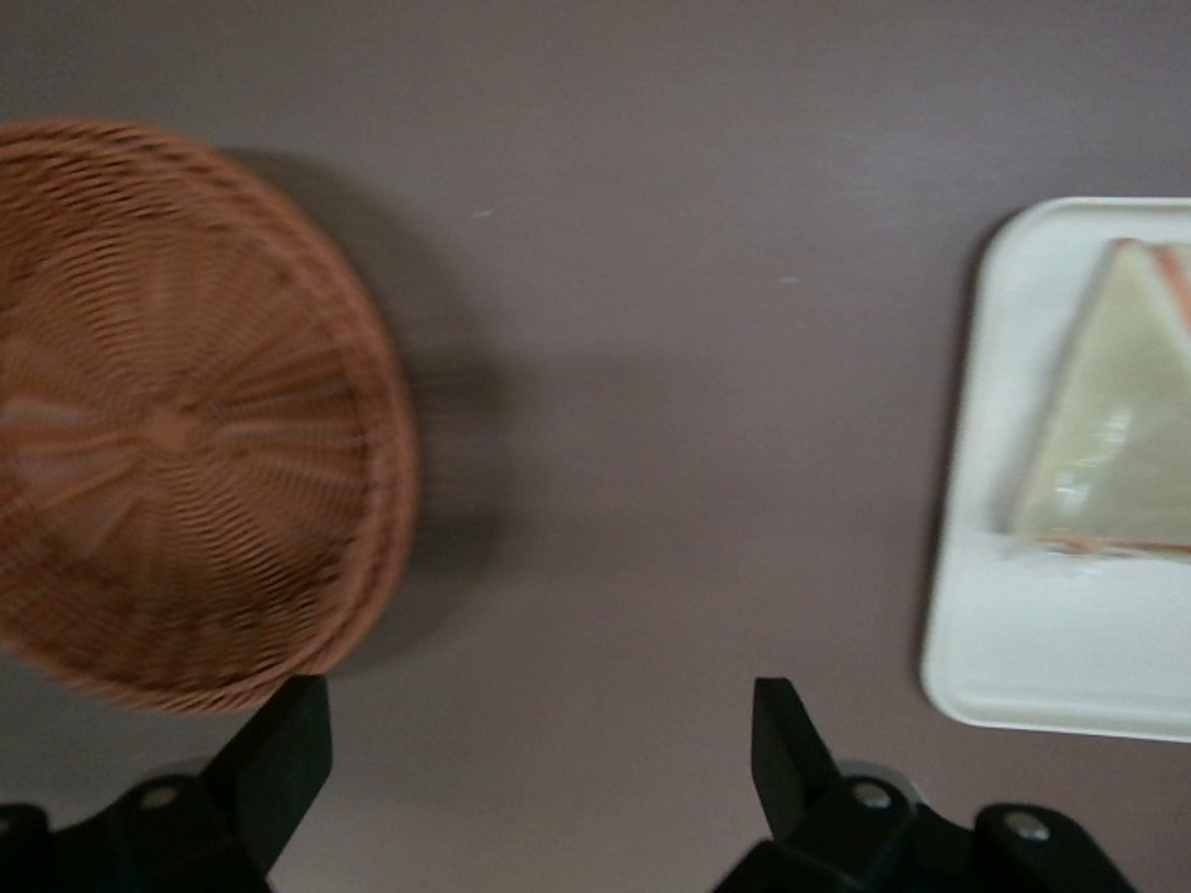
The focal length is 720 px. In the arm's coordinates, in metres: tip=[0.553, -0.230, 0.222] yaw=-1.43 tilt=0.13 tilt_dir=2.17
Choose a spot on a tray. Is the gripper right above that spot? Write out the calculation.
Tray: pixel (968, 614)
Spot straight below the gripper: (625, 462)
Offset right in the picture ~ 0.180 m
Offset up in the picture ~ -0.078 m
Picture right, in the arm's axes = (cos(yaw), sin(yaw)) = (cos(-1.43), sin(-1.43)) = (0.140, -0.990)
Picture up, in the arm's axes = (-sin(yaw), cos(yaw)) = (0.990, 0.140)
Move = offset right * picture right + offset up * picture up = 0.180 * (0.140, -0.990) + (-0.078) * (0.990, 0.140) = (-0.052, -0.189) m
Target = tip + move = (0.553, -0.230) + (-0.052, -0.189) = (0.501, -0.419) m
Length of the move = sqrt((-0.052)**2 + (-0.189)**2) = 0.196 m
Lined up (within 0.02 m)? 0.196 >= 0.02, so no
